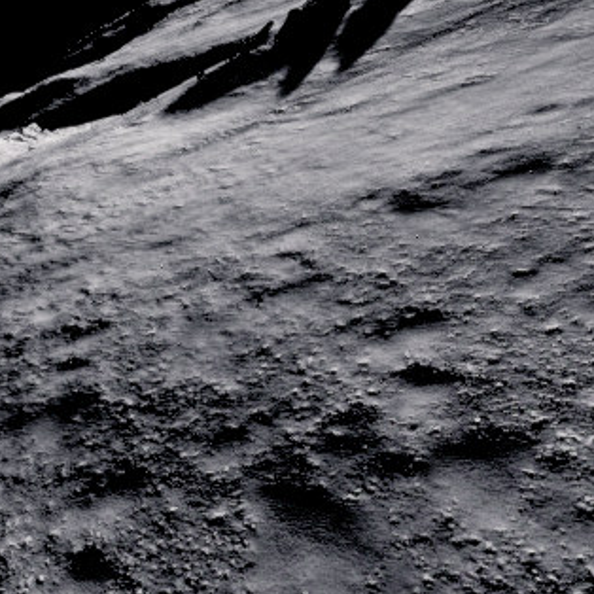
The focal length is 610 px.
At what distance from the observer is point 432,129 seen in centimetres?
1360

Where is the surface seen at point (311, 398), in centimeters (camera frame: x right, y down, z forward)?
(11, 115, 746)

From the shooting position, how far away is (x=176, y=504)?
6804 millimetres

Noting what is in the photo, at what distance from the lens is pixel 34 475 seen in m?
7.92

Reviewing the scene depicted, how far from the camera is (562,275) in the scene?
7.86m

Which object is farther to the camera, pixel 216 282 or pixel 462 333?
pixel 216 282

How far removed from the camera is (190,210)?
14421 mm

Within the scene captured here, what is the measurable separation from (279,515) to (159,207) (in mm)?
10712

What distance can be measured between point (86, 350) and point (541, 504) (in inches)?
286

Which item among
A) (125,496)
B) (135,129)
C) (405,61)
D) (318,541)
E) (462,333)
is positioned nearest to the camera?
(318,541)

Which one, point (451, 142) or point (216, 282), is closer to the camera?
point (216, 282)

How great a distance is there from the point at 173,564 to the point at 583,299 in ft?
17.2

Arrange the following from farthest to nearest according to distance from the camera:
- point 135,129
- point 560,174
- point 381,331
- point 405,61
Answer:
point 135,129 > point 405,61 > point 560,174 > point 381,331

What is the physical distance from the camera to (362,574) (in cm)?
559

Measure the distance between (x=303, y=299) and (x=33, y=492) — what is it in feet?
14.9

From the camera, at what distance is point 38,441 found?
27.8 feet

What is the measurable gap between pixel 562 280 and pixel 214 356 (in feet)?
14.9

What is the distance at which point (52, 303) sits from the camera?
12.5m

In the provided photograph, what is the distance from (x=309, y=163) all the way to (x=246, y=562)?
1028 centimetres

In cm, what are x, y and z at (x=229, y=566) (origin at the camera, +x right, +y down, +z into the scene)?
(-68, 249, 601)

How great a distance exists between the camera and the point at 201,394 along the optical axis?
26.8 feet

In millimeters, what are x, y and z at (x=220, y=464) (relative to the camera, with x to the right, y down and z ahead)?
(-915, 1848, 7066)
